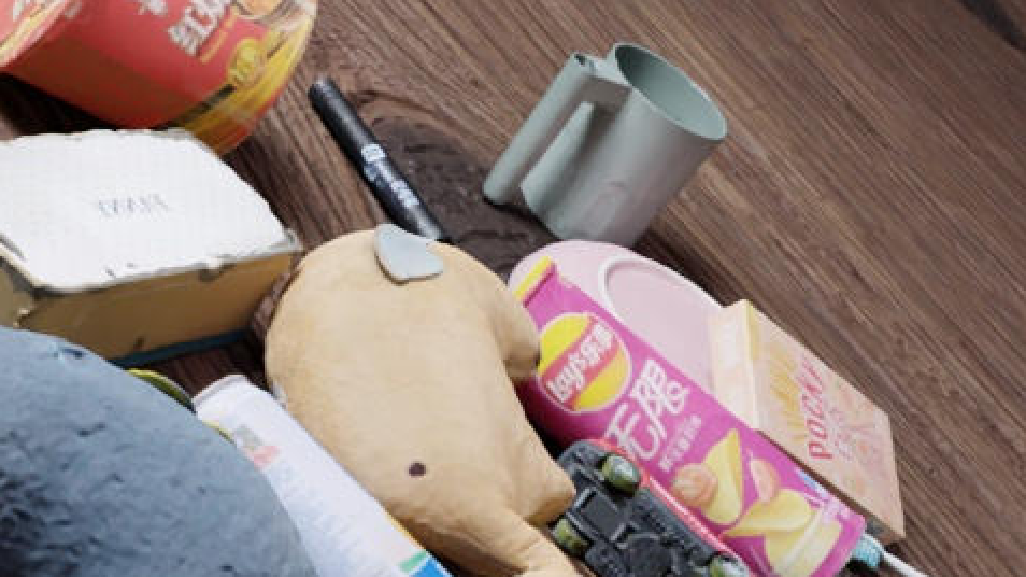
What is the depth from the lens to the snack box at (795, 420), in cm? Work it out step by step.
Edge pixels: (709, 325), (900, 490)
True size across the line of sight ~ 14.0 cm
Size in pixels = sqrt((900 - 709)**2 + (490 - 325)**2) = 252 px
Focal length ~ 1970 px
Distance from the camera = focal length * true size / size in pixels = 1970 * 14.0 / 252 = 109.4 cm
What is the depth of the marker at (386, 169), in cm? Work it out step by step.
Edge pixels: (315, 80), (432, 240)
True size across the line of sight ~ 10.7 cm
Size in pixels = sqrt((432 - 315)**2 + (240 - 80)**2) = 198 px
Distance from the camera = focal length * true size / size in pixels = 1970 * 10.7 / 198 = 106.5 cm
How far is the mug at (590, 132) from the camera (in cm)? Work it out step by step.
Edge pixels: (672, 63), (553, 235)
True size across the line of sight ~ 12.3 cm
Size in pixels = sqrt((672 - 553)**2 + (235 - 63)**2) = 209 px
Distance from the camera = focal length * true size / size in pixels = 1970 * 12.3 / 209 = 115.9 cm
